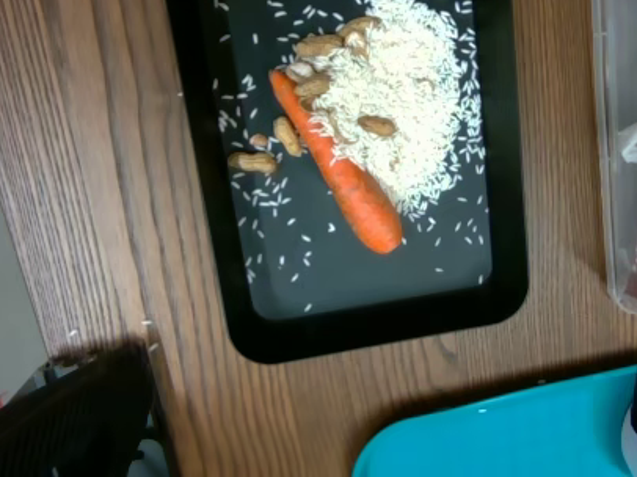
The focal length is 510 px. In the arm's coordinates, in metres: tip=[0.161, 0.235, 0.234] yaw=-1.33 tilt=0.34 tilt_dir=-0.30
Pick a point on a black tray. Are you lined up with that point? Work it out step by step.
Black tray: pixel (366, 298)
Where the gripper would land: (325, 188)
Error right in the image ≈ 0.027 m
Error up in the image ≈ -0.077 m
Image right, in the arm's axes = (cos(yaw), sin(yaw)) = (cos(-1.33), sin(-1.33)) = (0.238, -0.971)
Image up, in the arm's axes = (-sin(yaw), cos(yaw)) = (0.971, 0.238)
Move = error right * image right + error up * image up = 0.027 * (0.238, -0.971) + (-0.077) * (0.971, 0.238) = (-0.068, -0.045) m
New position = tip + move = (0.161, 0.235) + (-0.068, -0.045) = (0.093, 0.190) m
Distance to move = sqrt((-0.068)^2 + (-0.045)^2) = 0.082 m
Lined up (within 0.02 m)? 0.082 >= 0.02, so no
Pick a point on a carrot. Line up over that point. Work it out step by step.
Carrot: pixel (369, 212)
Where the gripper would land: (325, 188)
Error right in the image ≈ 0.025 m
Error up in the image ≈ -0.011 m
Image right, in the arm's axes = (cos(yaw), sin(yaw)) = (cos(-1.33), sin(-1.33)) = (0.238, -0.971)
Image up, in the arm's axes = (-sin(yaw), cos(yaw)) = (0.971, 0.238)
Move = error right * image right + error up * image up = 0.025 * (0.238, -0.971) + (-0.011) * (0.971, 0.238) = (-0.005, -0.027) m
New position = tip + move = (0.161, 0.235) + (-0.005, -0.027) = (0.156, 0.208) m
Distance to move = sqrt((-0.005)^2 + (-0.027)^2) = 0.027 m
Lined up already (within 0.02 m)? 0.027 >= 0.02, so no
